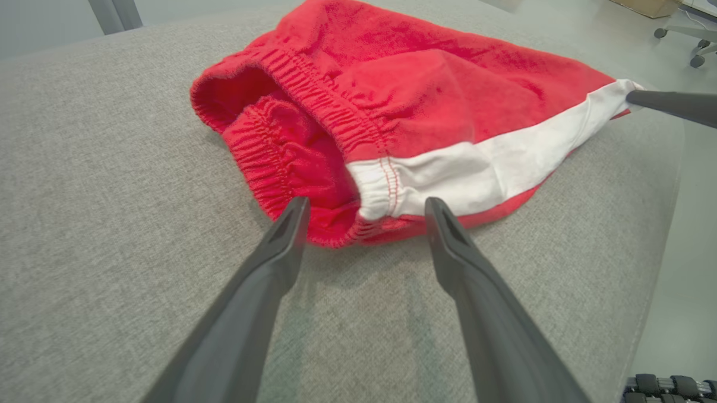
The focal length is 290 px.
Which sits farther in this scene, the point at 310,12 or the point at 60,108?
the point at 60,108

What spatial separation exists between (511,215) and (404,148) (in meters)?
0.106

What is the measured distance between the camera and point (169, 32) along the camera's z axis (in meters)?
0.259

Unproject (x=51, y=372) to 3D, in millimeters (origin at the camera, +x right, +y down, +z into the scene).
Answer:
(-109, 62, 98)

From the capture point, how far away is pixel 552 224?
0.605ft

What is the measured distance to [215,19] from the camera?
0.288 meters

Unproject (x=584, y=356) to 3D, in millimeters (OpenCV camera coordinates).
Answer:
(114, 79, 146)

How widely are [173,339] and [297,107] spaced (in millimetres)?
105

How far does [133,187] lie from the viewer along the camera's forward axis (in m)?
0.145

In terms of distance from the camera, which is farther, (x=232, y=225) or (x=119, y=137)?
(x=119, y=137)

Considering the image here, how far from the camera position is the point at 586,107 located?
212 mm

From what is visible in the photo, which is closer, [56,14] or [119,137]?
[119,137]

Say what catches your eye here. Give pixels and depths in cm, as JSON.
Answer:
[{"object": "shorts", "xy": [394, 93], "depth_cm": 12.1}, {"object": "elastic waistband", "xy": [310, 93], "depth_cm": 11.7}]

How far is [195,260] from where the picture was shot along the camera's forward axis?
129 millimetres

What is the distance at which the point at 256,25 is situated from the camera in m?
0.282

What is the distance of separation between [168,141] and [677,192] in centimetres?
41.5

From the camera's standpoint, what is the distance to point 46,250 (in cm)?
12.1

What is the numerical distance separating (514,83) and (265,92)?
0.164 m
